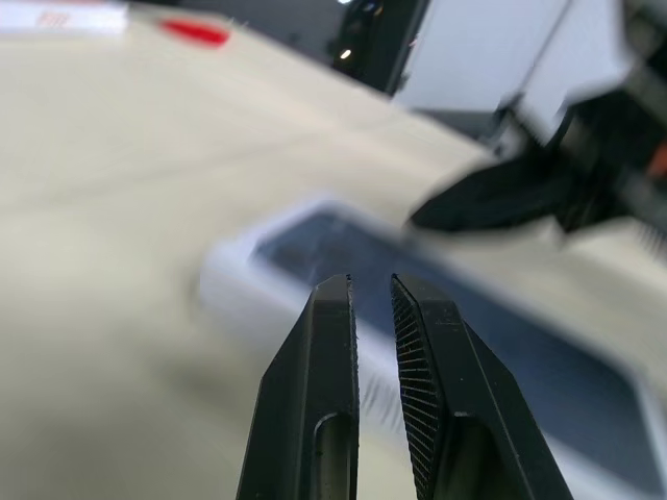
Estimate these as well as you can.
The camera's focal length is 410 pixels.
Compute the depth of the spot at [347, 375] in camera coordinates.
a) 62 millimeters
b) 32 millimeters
a)
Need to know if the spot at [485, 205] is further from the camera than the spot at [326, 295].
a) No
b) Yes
b)
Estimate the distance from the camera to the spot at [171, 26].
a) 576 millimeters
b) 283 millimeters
a)
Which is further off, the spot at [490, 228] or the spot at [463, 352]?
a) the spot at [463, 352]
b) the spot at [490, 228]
b)
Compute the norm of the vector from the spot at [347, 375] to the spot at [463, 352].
20 millimeters
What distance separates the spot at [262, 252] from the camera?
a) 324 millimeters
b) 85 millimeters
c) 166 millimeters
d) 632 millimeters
c)
